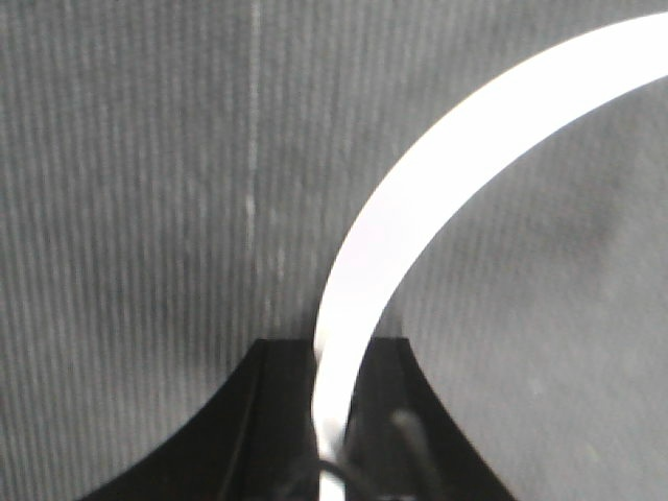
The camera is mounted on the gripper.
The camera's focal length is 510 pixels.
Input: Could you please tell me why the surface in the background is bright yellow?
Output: The background surface isn't bright yellow; it is dark grey with faint streaks.
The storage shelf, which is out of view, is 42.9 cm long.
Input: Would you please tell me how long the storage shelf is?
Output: The storage shelf is 42.9 cm long.
Input: What distance is point (422,117) from the camera at? I need it in millimetres.
Output: ~98mm
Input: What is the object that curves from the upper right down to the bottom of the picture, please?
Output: A white curved strip
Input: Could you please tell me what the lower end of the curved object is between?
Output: Its lower end is between the dark gripper fingers.
